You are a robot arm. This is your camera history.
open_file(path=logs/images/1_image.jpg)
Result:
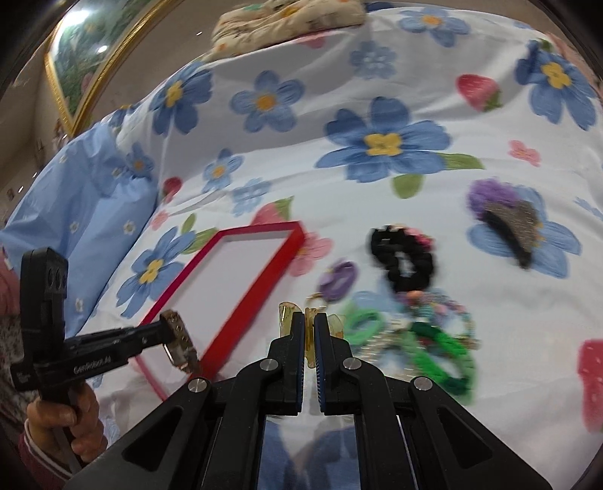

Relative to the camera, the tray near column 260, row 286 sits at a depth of 269 millimeters.
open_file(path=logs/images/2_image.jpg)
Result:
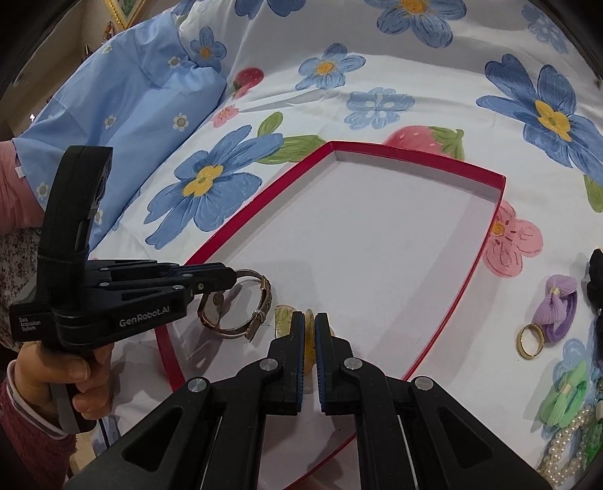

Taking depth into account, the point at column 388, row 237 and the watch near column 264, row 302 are 111 millimeters apart.
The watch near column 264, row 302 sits 175 millimeters from the camera.
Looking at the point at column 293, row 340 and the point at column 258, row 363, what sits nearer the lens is the point at column 258, row 363.
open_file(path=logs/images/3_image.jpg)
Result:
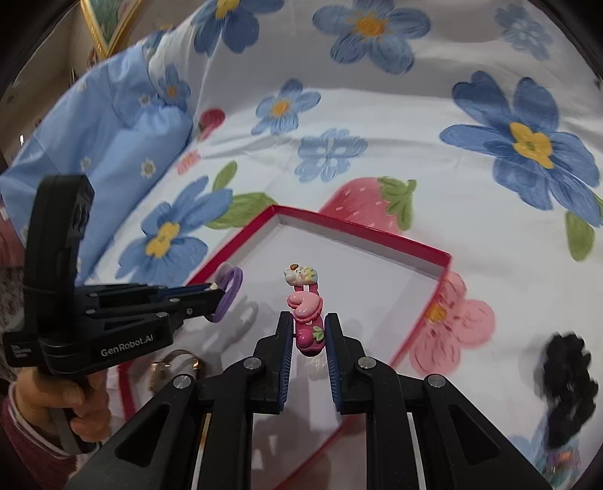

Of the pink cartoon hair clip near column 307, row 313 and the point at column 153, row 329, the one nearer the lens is the point at column 153, row 329.
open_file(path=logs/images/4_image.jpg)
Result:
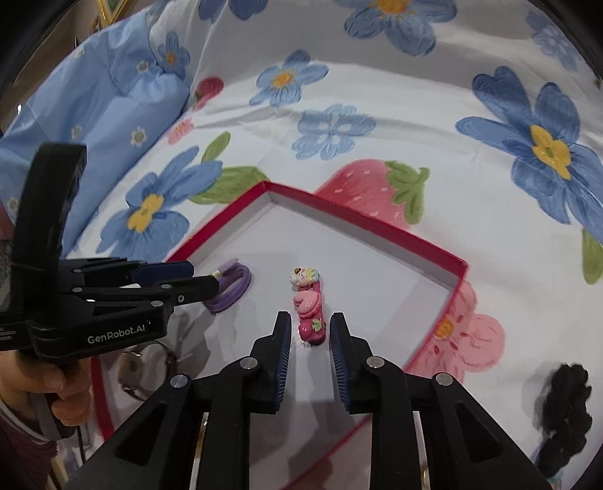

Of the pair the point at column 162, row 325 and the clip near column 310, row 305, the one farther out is the clip near column 310, row 305.
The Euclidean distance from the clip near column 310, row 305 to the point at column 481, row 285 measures 120 millimeters.
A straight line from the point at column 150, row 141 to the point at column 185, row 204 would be 356 millimeters long.
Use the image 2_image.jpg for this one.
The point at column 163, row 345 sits 168 millimeters from the camera.
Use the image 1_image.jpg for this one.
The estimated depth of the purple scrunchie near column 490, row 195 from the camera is 221 millimeters.
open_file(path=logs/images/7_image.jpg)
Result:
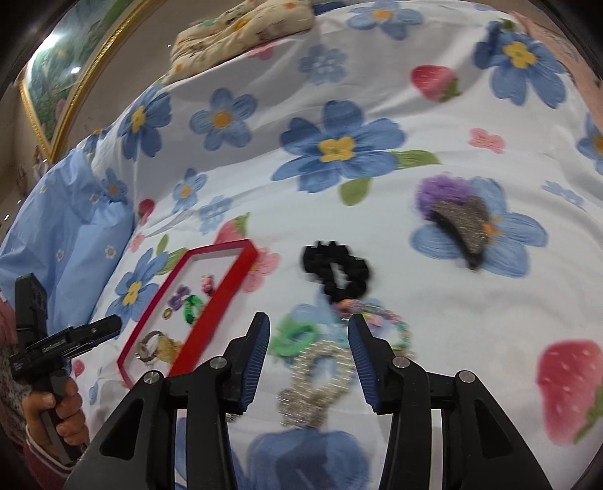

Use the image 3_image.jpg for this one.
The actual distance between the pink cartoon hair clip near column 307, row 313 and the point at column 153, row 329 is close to 85 millimeters.
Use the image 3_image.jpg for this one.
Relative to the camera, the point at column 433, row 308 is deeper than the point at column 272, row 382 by 81 millimeters.
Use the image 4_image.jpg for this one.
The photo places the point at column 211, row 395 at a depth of 65 millimeters.
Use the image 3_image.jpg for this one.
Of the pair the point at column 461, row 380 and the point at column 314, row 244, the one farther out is the point at column 314, row 244.
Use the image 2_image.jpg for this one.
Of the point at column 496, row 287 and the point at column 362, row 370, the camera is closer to the point at column 362, row 370.
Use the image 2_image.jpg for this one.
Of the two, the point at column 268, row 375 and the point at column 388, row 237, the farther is the point at column 388, row 237.
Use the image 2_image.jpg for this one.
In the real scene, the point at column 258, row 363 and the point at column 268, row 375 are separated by 8 millimeters, point to point.
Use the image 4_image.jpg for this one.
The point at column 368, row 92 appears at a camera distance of 259 millimeters.
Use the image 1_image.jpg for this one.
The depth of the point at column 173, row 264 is 453 millimeters.
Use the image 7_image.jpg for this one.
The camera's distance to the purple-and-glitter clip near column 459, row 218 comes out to 205 millimeters.
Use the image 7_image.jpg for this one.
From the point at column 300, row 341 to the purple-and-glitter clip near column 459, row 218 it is 208 millimeters.
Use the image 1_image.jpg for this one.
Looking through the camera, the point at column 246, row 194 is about 518 millimeters away.
